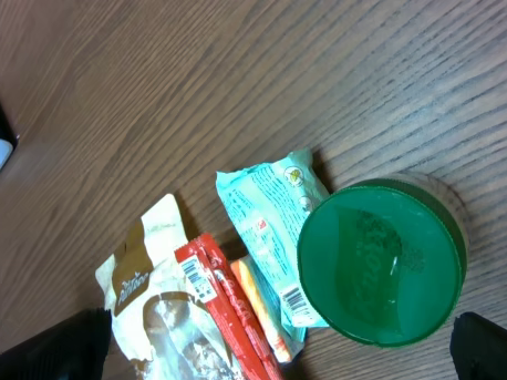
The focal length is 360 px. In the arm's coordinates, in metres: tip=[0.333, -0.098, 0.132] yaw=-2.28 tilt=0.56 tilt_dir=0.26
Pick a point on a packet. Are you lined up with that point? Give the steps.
Packet: at (271, 193)
Going straight down, the gripper lands at: (348, 269)
Gap right in the picture ~ -0.068 m
Gap up in the picture ~ 0.022 m
Picture right, in the arm's axes = (cos(yaw), sin(yaw)) = (cos(-2.28), sin(-2.28)) = (-0.651, -0.759)
Picture up, in the arm's axes = (-sin(yaw), cos(yaw)) = (0.759, -0.651)
Move = gap right * picture right + gap up * picture up = -0.068 * (-0.651, -0.759) + 0.022 * (0.759, -0.651) = (0.061, 0.037) m
New position = tip + move = (0.333, -0.098) + (0.061, 0.037) = (0.394, -0.061) m
Length of the move = sqrt(0.061**2 + 0.037**2) = 0.071 m
Lined up (within 0.02 m)? 0.071 >= 0.02, so no
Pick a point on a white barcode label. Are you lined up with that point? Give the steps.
White barcode label: at (193, 269)
Going straight down, the gripper lands at: (348, 269)
Gap right in the picture ~ -0.125 m
Gap up in the picture ~ -0.034 m
Picture right, in the arm's axes = (cos(yaw), sin(yaw)) = (cos(-2.28), sin(-2.28)) = (-0.651, -0.759)
Picture up, in the arm's axes = (-sin(yaw), cos(yaw)) = (0.759, -0.651)
Move = gap right * picture right + gap up * picture up = -0.125 * (-0.651, -0.759) + (-0.034) * (0.759, -0.651) = (0.056, 0.117) m
New position = tip + move = (0.333, -0.098) + (0.056, 0.117) = (0.389, 0.019) m
Length of the move = sqrt(0.056**2 + 0.117**2) = 0.130 m
Lined up (within 0.02 m)? 0.130 >= 0.02, so no
